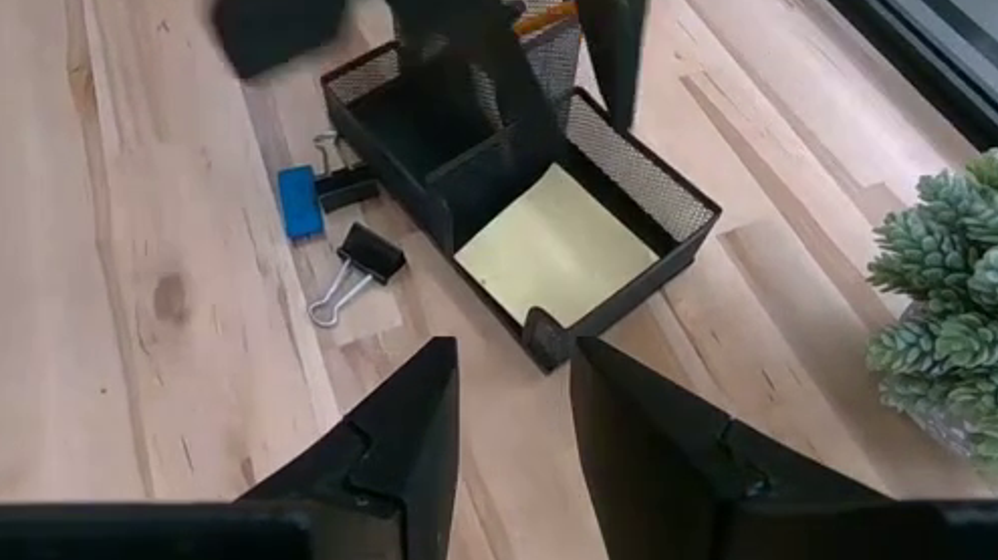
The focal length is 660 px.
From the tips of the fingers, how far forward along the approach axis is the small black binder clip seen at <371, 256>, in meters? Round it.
About 0.22m
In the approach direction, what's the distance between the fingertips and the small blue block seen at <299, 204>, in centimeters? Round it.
About 25cm
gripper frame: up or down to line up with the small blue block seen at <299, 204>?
Down
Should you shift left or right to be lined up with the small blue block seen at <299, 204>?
Left
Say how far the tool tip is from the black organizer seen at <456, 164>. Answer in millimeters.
About 223mm
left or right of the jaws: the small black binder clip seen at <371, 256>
Left
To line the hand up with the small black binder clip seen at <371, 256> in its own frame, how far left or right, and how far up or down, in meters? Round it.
Left by 0.06m, down by 0.07m
